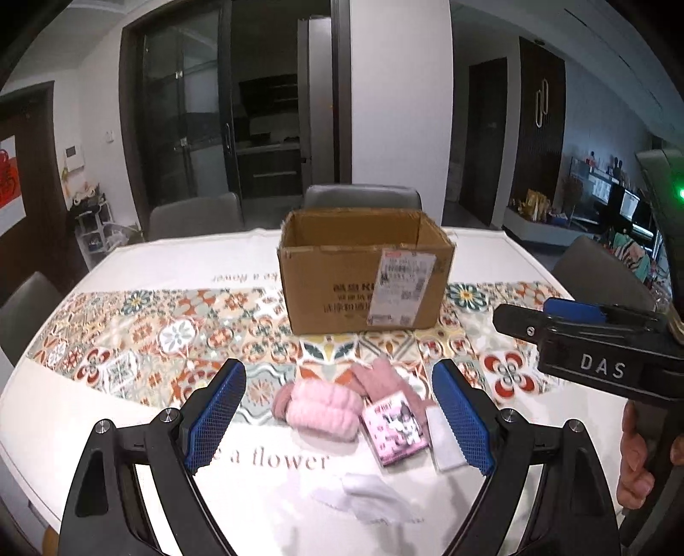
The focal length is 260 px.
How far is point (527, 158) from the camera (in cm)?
186.4
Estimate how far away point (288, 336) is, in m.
0.40
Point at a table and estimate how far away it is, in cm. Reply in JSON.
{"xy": [171, 265], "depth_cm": 60.4}
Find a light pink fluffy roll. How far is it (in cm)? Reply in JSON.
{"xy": [321, 406], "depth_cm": 24.2}
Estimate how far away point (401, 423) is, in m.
0.24
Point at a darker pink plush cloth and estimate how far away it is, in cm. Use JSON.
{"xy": [385, 379], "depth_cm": 31.7}
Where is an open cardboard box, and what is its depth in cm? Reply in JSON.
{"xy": [364, 282], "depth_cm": 34.5}
